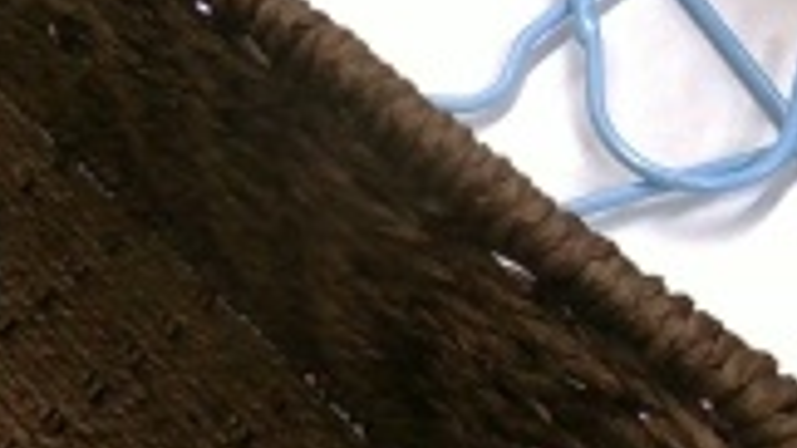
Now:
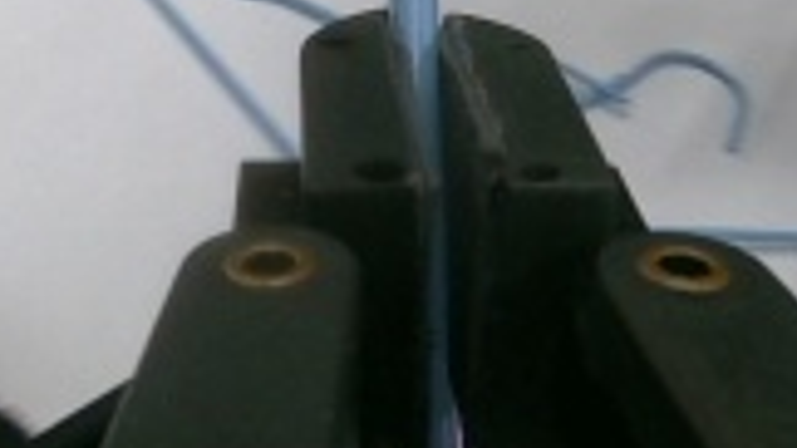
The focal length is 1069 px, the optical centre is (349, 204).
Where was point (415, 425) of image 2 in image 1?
on the gripper
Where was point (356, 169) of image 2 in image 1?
on the gripper
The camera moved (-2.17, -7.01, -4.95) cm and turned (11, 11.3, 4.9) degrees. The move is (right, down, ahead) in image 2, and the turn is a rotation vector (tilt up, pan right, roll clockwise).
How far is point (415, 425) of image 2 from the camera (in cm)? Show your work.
Same point in image 1: it moves with the camera, so can't triangulate
Depth ≈ 9.3 cm
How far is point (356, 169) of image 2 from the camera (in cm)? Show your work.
Same point in image 1: it moves with the camera, so can't triangulate
Depth ≈ 9.2 cm
